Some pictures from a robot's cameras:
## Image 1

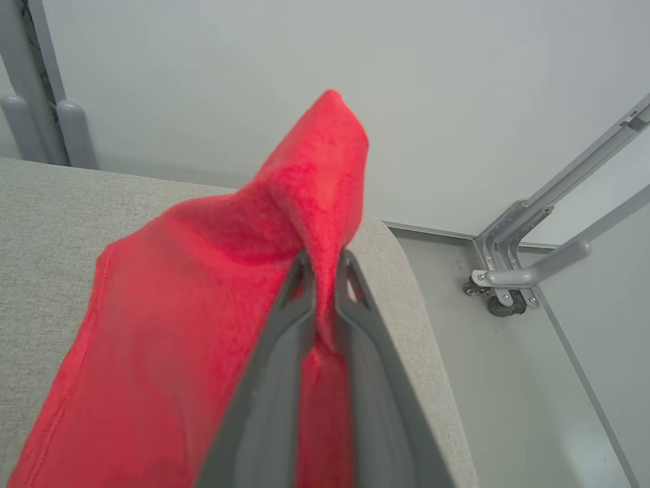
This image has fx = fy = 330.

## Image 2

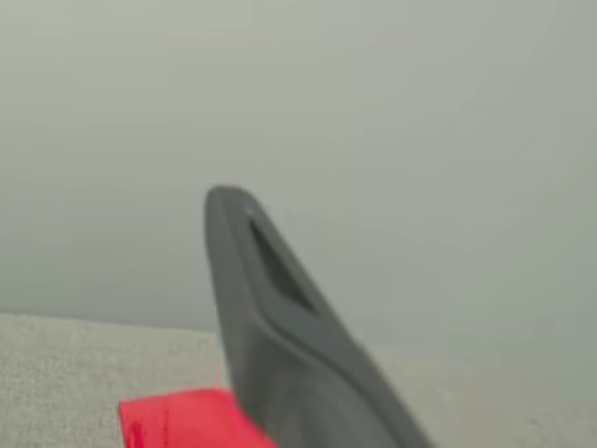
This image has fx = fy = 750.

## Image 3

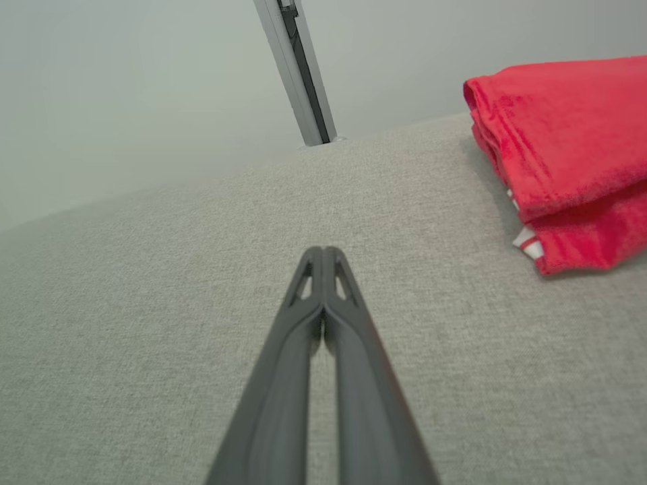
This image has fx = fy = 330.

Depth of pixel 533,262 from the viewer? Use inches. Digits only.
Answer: 6.6
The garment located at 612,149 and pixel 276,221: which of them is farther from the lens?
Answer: pixel 276,221
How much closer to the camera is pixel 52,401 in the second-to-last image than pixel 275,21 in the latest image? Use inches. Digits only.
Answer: 9.2
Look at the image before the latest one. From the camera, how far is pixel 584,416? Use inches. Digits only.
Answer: 18.3
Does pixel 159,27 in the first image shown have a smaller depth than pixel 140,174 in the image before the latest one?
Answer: yes
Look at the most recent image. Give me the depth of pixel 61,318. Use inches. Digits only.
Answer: 10.0
